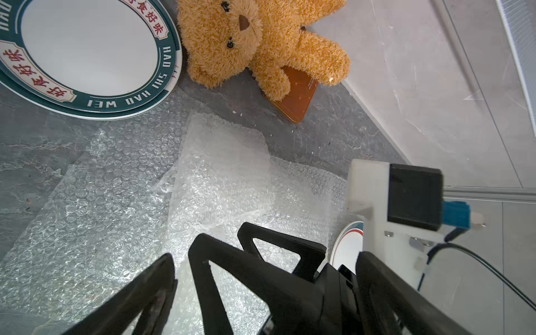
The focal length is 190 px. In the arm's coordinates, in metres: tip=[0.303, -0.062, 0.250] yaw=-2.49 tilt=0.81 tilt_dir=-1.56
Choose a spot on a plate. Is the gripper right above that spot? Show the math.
Plate: at (92, 57)
Going straight down, the gripper lands at: (267, 268)
Gap right in the picture ≈ -0.127 m
Gap up in the picture ≈ 0.194 m
Picture right, in the arm's axes = (cos(yaw), sin(yaw)) = (cos(-2.49), sin(-2.49)) = (-0.795, -0.606)
Picture up, in the arm's axes = (-sin(yaw), cos(yaw)) = (0.606, -0.795)
Move = gap right * picture right + gap up * picture up = -0.127 * (-0.795, -0.606) + 0.194 * (0.606, -0.795) = (0.219, -0.077) m
New position = tip + move = (0.303, -0.062) + (0.219, -0.077) = (0.522, -0.139) m
Length of the move = sqrt(0.219^2 + (-0.077)^2) = 0.232 m
Lined up (within 0.02 m)? 0.232 >= 0.02, so no
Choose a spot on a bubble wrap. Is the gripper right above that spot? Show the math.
Bubble wrap: at (235, 185)
Going straight down, the gripper lands at: (267, 268)
Gap right in the picture ≈ 0.076 m (as if seen from straight overhead; perspective puts the point's pixel left of the landing spot)
Gap up in the picture ≈ 0.049 m
Picture right, in the arm's axes = (cos(yaw), sin(yaw)) = (cos(-2.49), sin(-2.49)) = (-0.795, -0.606)
Picture up, in the arm's axes = (-sin(yaw), cos(yaw)) = (0.606, -0.795)
Move = gap right * picture right + gap up * picture up = 0.076 * (-0.795, -0.606) + 0.049 * (0.606, -0.795) = (-0.031, -0.085) m
New position = tip + move = (0.303, -0.062) + (-0.031, -0.085) = (0.272, -0.147) m
Length of the move = sqrt((-0.031)^2 + (-0.085)^2) = 0.090 m
Lined up (within 0.02 m)? 0.090 >= 0.02, so no
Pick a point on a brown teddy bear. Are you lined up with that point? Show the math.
Brown teddy bear: at (237, 35)
Going straight down, the gripper lands at: (267, 268)
Gap right in the picture ≈ 0.035 m (as if seen from straight overhead; perspective puts the point's pixel left of the landing spot)
Gap up in the picture ≈ 0.241 m
Picture right, in the arm's axes = (cos(yaw), sin(yaw)) = (cos(-2.49), sin(-2.49)) = (-0.795, -0.606)
Picture up, in the arm's axes = (-sin(yaw), cos(yaw)) = (0.606, -0.795)
Move = gap right * picture right + gap up * picture up = 0.035 * (-0.795, -0.606) + 0.241 * (0.606, -0.795) = (0.118, -0.213) m
New position = tip + move = (0.303, -0.062) + (0.118, -0.213) = (0.421, -0.275) m
Length of the move = sqrt(0.118^2 + (-0.213)^2) = 0.244 m
Lined up (within 0.02 m)? 0.244 >= 0.02, so no
